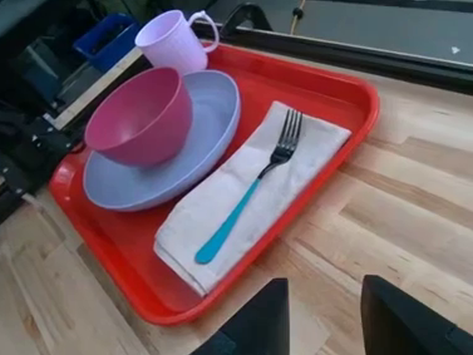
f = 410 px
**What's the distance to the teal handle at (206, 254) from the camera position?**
42.6 cm

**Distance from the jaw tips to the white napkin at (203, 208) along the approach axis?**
34.3 cm

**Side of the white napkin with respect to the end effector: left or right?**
Left

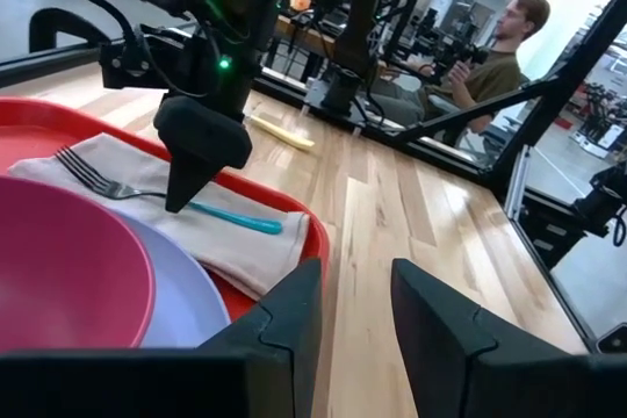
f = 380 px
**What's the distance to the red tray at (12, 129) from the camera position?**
35.9 cm

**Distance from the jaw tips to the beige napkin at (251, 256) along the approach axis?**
19.5 cm

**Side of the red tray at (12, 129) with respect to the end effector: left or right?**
Left

